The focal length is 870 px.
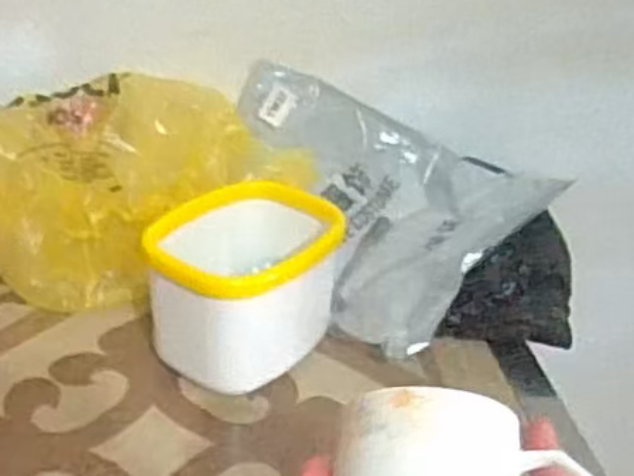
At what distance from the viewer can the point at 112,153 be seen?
31.97 inches

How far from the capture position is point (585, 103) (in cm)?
112.2

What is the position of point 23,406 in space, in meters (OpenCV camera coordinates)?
(-0.228, 0.131, 0.662)

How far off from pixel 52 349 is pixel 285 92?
1.146 ft

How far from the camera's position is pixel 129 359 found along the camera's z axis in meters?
0.701

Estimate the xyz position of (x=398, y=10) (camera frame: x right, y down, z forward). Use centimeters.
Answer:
(9.6, -26.7, 102.2)

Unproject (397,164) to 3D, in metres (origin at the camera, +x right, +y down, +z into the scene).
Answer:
(0.082, -0.075, 0.886)

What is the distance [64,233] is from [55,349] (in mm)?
130

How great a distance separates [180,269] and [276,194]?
0.108 meters

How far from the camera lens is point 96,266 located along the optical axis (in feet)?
2.569

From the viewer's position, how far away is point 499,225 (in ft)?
2.640

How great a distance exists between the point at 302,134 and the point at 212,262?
25.2cm

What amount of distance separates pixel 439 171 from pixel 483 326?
17.7cm

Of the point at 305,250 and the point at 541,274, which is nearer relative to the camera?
the point at 305,250

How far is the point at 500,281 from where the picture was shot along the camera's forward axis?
0.814 meters

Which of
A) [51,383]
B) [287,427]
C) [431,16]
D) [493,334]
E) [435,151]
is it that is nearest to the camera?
[287,427]

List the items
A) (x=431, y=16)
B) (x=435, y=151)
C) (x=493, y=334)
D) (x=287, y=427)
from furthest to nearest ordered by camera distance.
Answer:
(x=431, y=16)
(x=435, y=151)
(x=493, y=334)
(x=287, y=427)

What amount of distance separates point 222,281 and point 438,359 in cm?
20.6

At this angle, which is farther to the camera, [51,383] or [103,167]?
[103,167]

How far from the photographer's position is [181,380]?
0.680 meters

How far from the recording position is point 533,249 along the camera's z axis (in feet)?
2.687

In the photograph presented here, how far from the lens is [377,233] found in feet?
2.940

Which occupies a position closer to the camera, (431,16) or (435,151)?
(435,151)
